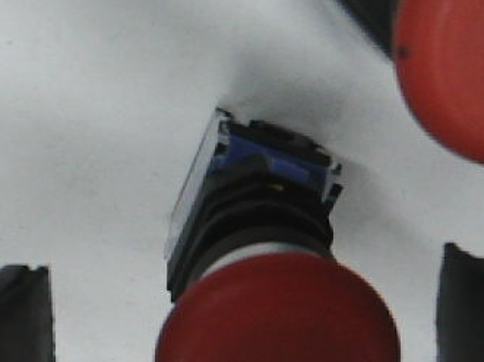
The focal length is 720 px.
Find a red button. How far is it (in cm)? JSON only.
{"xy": [277, 356], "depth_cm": 10.8}
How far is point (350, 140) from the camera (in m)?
0.179
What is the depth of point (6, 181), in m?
0.176
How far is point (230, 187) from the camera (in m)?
0.146
